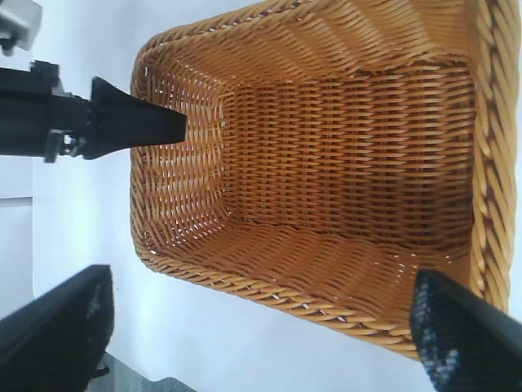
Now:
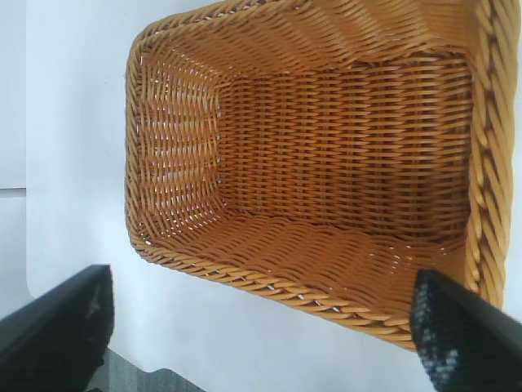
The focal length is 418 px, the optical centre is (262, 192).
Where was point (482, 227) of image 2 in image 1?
[486, 237]
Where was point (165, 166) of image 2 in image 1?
[170, 175]
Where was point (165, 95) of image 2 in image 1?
[170, 105]
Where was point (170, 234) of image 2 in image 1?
[175, 243]
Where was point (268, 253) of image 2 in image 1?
[273, 262]
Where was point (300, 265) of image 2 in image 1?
[305, 274]
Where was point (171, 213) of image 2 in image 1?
[176, 222]
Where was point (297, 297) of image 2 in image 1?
[302, 307]
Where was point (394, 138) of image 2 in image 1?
[397, 146]
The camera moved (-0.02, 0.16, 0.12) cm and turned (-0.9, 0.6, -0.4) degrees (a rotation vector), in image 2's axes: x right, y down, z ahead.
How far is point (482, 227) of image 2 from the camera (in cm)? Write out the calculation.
Same point in image 1: (486, 237)
Lens distortion: small
Corrected for the turn = (486, 237) rotated by (0.9, -0.6, 0.4) degrees = (480, 232)
Disparity in y = 232 - 227 = 5 px, too small to triangulate
Depth ≈ 17.6 cm
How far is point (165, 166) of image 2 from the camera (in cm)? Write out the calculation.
Same point in image 1: (170, 175)
Lens distortion: small
Corrected for the turn = (170, 175) rotated by (0.9, -0.6, 0.4) degrees = (165, 168)
Disparity in y = 168 - 166 = 2 px, too small to triangulate
Depth ≈ 36.2 cm
